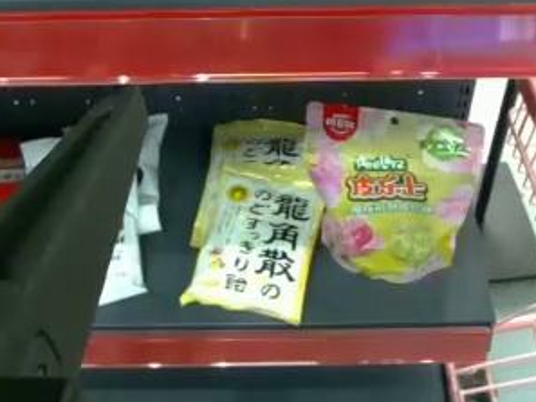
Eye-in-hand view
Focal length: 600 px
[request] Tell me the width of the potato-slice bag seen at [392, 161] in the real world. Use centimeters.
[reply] From the image, the width of the potato-slice bag seen at [392, 161] is estimated at 15.3 cm.
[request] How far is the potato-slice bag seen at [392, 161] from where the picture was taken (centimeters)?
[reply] The potato-slice bag seen at [392, 161] has a depth from the camera of 56.8 cm.
